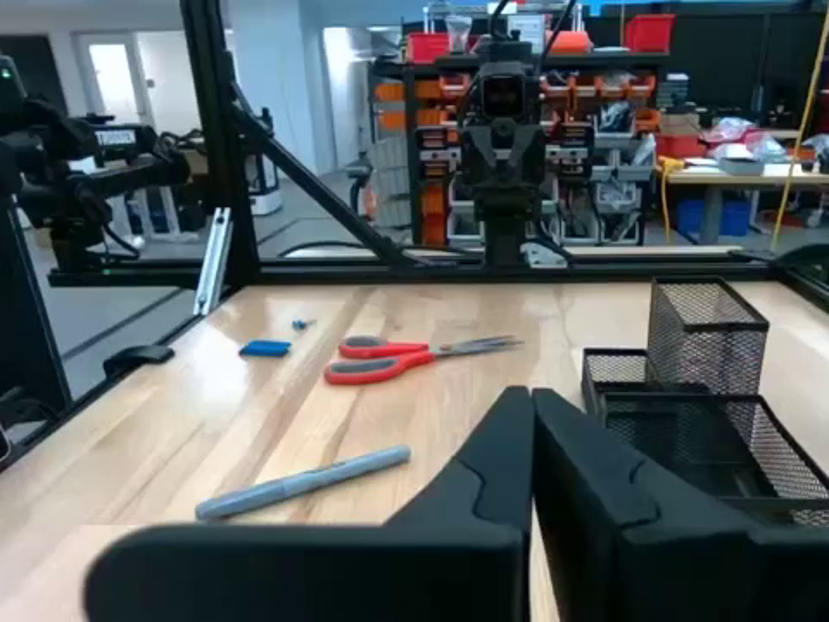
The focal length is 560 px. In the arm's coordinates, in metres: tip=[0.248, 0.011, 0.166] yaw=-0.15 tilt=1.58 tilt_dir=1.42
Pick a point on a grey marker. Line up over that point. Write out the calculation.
Grey marker: pixel (272, 491)
Spot straight below the gripper: below the image
Offset right in the image ≈ -0.140 m
Offset up in the image ≈ 0.193 m
Image right, in the arm's axes = (cos(yaw), sin(yaw)) = (cos(-0.15), sin(-0.15)) = (0.989, -0.149)
Image up, in the arm's axes = (-sin(yaw), cos(yaw)) = (0.149, 0.989)
Move = offset right × image right + offset up × image up = -0.140 × (0.989, -0.149) + 0.193 × (0.149, 0.989) = (-0.110, 0.212) m
Goal = tip + move = (0.248, 0.011) + (-0.110, 0.212) = (0.138, 0.223) m
Length of the move = √((-0.110)² + 0.212²) = 0.239 m
Already lined up (within 0.02 m)? 0.239 ≥ 0.02, so no
